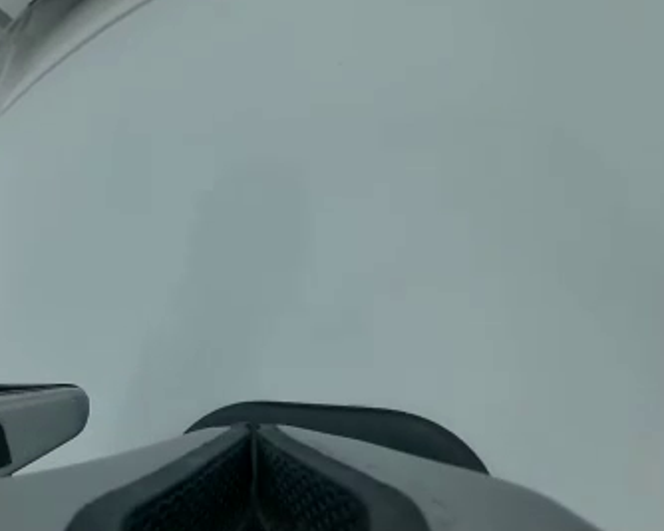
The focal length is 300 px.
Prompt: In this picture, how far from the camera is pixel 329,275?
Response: About 41.3 cm from the camera.

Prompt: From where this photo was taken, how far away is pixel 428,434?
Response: Estimated at 33.0 cm.

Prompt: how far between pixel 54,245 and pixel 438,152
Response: I get 84.7 cm.

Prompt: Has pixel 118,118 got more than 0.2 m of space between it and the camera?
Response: Yes

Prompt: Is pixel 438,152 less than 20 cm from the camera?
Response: No

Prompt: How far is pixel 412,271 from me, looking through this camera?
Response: The depth is 39.7 cm.

